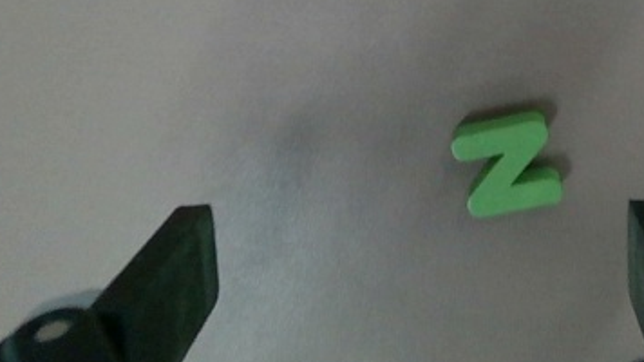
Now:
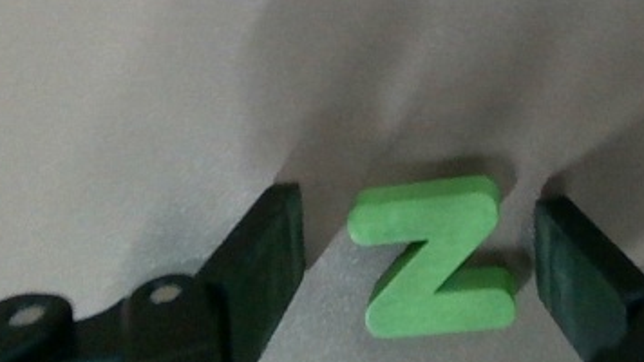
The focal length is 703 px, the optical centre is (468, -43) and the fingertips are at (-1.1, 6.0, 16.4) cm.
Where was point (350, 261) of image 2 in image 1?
[454, 170]
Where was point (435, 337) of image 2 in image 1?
[514, 212]
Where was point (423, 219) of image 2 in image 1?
[499, 141]
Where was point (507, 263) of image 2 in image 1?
[555, 164]
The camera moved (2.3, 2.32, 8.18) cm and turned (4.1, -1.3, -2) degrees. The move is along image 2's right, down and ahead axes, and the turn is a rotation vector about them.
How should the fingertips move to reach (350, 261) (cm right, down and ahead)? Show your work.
In image 1: (454, 170)
Lens distortion: small
With the camera's turn undone = (454, 170) rotated by (-4.1, 1.3, 2) degrees = (461, 226)
Disparity in x = 461 - 350 = 111 px
Pixels from centre = 461 - 468 = -7 px
Depth = (focal length * move right - pixels from centre * move ahead) / disparity = (703 * 2.3 - (-7) * 8.18) / 111 = (1616.9 - (-57.26)) / 111 = 1674.16 / 111 = 15.1 cm
Right of the camera = (x - centre x) * depth / focal length = (350 - 468) * 15.1 / 703 = -2.5 cm
Down from the camera = (y - centre y) * depth / focal length = (261 - (-43)) * 15.1 / 703 = 6.5 cm
Offset = (right, down, depth) - fingertips = (-2.5, 6.5, 15.1) - (-1.1, 6.0, 16.4) = (-1.4, 0.5, -1.3) cm
Would closing now pinch that exact spot? yes
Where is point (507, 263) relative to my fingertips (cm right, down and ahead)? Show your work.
In image 1: (555, 164)
Lens distortion: small
With the camera's turn undone = (555, 164) rotated by (-4.1, 1.3, 2) degrees = (565, 224)
Disparity in x = 565 - 507 = 58 px
Pixels from centre = 565 - 468 = 97 px
Depth = (focal length * move right - pixels from centre * move ahead) / disparity = (703 * 2.3 - 97 * 8.18) / 58 = (1616.9 - 793.46) / 58 = 823.44 / 58 = 14.2 cm
Right of the camera = (x - centre x) * depth / focal length = (507 - 468) * 14.2 / 703 = 0.8 cm
Down from the camera = (y - centre y) * depth / focal length = (263 - (-43)) * 14.2 / 703 = 6.2 cm
Offset = (right, down, depth) - fingertips = (0.8, 6.2, 14.2) - (-1.1, 6.0, 16.4) = (1.9, 0.2, -2.2) cm
Would closing now pinch that exact spot? yes
